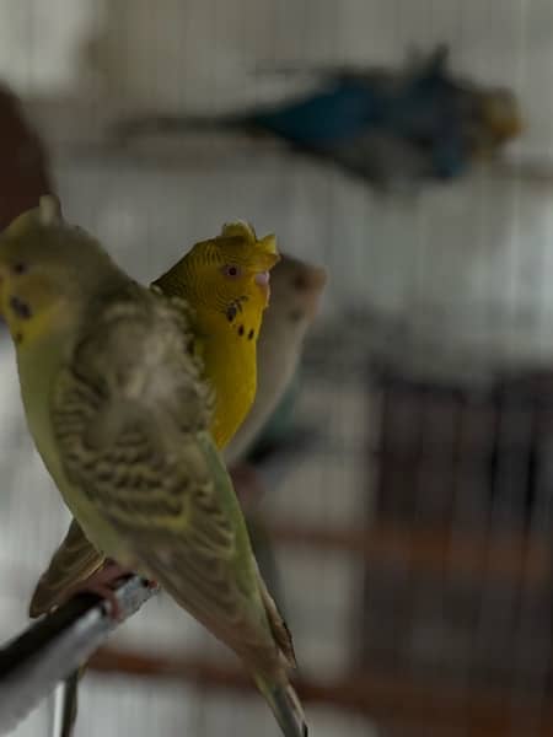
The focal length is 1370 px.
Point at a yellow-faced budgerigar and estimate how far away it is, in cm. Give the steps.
Location: (218, 359)
Opposite edges: (41, 613), (266, 237)
Size in the image = √((266 − 41)² + (613 − 237)²) = 438 px
Physical size ≈ 13.5 cm
Depth = focal length × physical size / size in the image = 1370 × 13.5 / 438 = 42.2 cm
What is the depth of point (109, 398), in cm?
37.6
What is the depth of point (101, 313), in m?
0.377
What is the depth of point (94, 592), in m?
0.449
